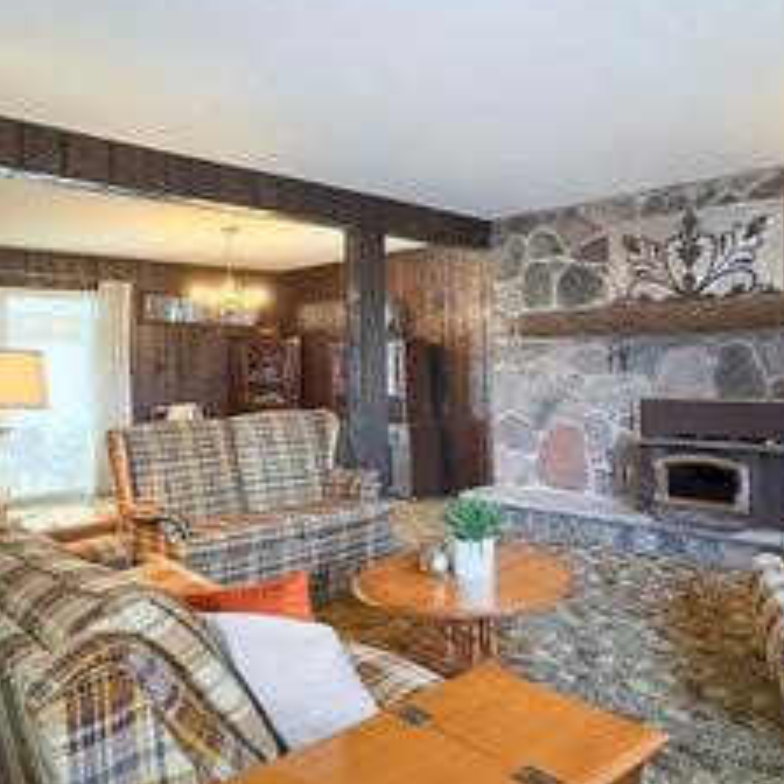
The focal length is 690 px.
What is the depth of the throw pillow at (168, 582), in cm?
254.5
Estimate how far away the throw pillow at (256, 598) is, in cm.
159.0
